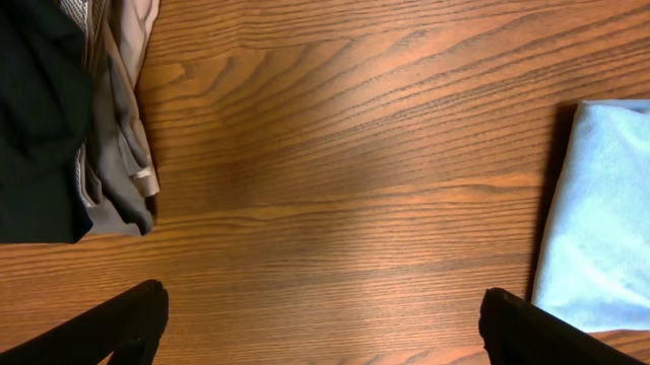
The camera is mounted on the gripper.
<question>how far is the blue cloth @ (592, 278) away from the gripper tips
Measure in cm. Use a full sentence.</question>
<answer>The distance separating the blue cloth @ (592, 278) from the fingertips is 30.9 centimeters.</answer>
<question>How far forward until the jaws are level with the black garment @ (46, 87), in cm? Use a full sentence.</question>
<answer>Depth-wise, along the approach, the black garment @ (46, 87) lies in front of the fingers by 8.4 centimeters.</answer>
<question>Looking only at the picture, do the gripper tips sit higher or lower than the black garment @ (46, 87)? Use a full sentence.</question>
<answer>In the picture, the gripper tips appear lower than the black garment @ (46, 87).</answer>
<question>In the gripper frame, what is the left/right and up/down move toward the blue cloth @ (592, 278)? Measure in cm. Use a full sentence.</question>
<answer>The sideways and vertical offset from the gripper's axis to the blue cloth @ (592, 278) is 23.5 centimeters to the right and 13.0 centimeters down.</answer>
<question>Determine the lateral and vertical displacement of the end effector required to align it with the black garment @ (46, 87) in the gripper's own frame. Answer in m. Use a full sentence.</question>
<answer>The in-plane displacement from the gripper axis to the black garment @ (46, 87) amounts to 0.129 meters to the left and 0.046 meters up.</answer>
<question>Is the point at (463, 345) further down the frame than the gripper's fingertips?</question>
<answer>Yes.</answer>
